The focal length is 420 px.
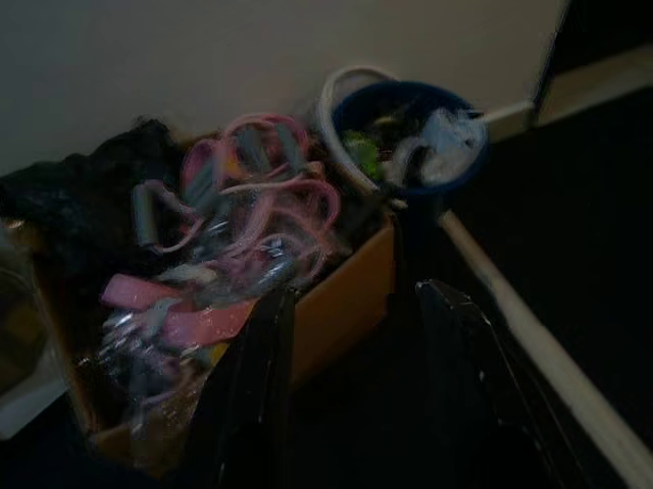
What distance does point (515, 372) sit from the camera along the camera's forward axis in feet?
0.245

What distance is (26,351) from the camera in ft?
2.530

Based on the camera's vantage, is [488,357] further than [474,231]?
No

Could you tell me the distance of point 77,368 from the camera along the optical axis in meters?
0.570

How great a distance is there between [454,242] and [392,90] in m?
0.378

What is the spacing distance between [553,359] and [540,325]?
0.070 meters

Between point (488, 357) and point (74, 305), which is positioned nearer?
point (488, 357)

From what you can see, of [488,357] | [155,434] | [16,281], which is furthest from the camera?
[16,281]

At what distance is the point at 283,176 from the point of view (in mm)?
688

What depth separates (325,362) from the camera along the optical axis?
81.1 cm

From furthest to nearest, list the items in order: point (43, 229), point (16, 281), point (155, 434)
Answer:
point (16, 281), point (43, 229), point (155, 434)

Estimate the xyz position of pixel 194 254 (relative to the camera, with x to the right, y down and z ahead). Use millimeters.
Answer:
(-219, 17, 662)

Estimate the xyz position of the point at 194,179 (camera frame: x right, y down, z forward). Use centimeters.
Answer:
(-21.7, -10.1, 65.5)

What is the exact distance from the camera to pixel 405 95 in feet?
2.815

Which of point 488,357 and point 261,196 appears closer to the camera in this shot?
point 488,357

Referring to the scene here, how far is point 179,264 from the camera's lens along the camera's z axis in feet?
2.144

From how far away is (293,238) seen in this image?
0.626 metres

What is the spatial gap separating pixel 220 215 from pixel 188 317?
21.3 cm

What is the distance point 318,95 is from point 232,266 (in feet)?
1.348

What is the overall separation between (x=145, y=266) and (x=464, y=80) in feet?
2.584

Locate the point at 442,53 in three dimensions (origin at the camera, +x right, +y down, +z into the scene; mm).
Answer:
(231, -403, 880)

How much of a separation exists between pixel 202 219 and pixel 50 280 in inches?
10.44

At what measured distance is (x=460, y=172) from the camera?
2.519 feet
